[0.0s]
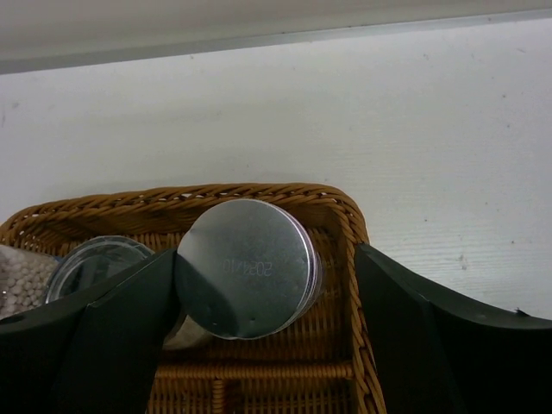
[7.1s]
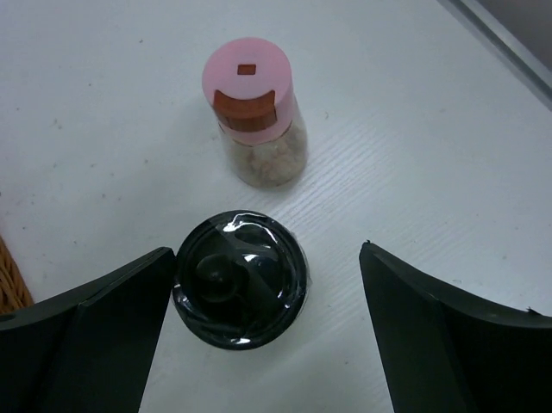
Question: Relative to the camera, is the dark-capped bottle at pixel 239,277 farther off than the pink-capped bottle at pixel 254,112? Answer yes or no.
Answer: No.

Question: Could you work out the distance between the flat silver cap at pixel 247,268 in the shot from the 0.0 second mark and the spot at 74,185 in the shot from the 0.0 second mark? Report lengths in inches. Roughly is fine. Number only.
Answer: 12

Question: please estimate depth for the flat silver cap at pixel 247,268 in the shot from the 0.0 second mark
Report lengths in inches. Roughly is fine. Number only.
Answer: 5

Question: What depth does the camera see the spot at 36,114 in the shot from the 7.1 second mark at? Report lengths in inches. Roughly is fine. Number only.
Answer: 12

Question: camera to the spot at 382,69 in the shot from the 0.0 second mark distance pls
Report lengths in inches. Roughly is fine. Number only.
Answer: 13

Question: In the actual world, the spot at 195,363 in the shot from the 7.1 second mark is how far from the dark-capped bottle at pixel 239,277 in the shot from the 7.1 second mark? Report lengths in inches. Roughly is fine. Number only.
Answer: 6

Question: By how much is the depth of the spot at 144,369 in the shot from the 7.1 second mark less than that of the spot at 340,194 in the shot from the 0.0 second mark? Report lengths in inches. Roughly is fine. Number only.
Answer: 5

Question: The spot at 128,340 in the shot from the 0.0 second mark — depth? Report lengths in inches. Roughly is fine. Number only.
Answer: 4

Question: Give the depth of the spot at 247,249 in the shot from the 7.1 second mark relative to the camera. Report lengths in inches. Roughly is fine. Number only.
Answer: 6

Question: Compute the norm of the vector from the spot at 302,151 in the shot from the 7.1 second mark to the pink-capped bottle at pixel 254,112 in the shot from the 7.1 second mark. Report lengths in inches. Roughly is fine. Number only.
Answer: 4

